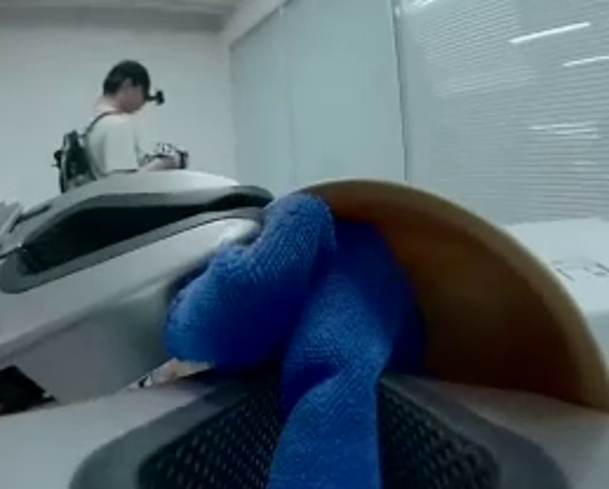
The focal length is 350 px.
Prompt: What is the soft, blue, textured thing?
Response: A blue cloth.

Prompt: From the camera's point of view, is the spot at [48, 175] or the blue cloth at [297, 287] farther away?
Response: The spot at [48, 175].

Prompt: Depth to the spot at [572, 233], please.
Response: 0.536 m.

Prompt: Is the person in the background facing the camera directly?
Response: No, they're turned sideways.

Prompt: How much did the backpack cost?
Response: I can't tell the backpack's price from the photo.

